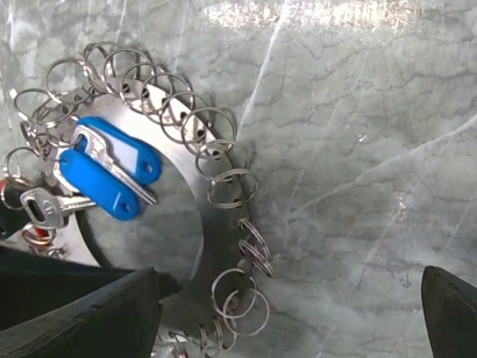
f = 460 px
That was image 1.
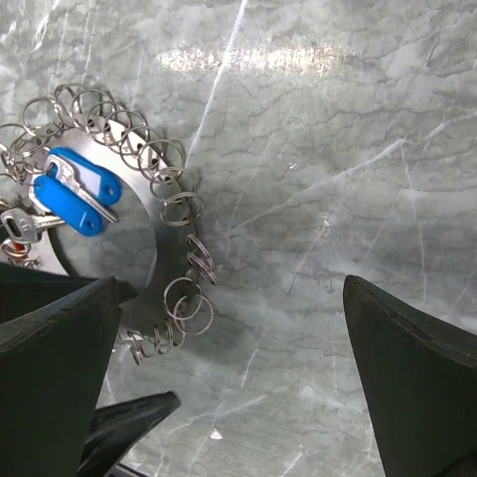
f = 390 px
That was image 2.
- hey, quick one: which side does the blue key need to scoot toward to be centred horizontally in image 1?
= right
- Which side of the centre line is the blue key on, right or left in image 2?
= left
